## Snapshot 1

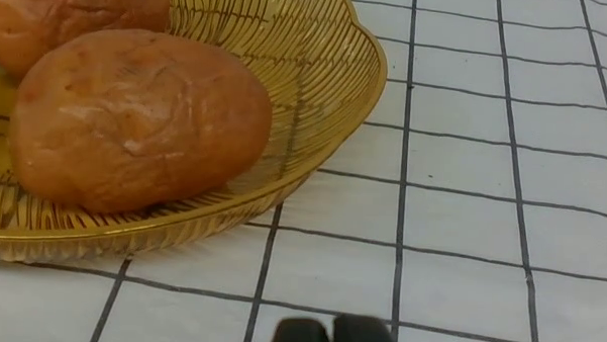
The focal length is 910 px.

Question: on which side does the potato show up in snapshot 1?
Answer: left

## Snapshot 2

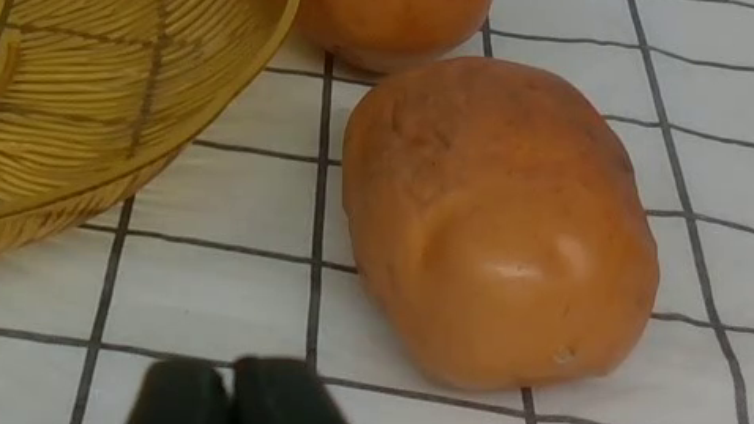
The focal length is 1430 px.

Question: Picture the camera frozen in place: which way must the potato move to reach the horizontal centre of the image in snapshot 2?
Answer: left

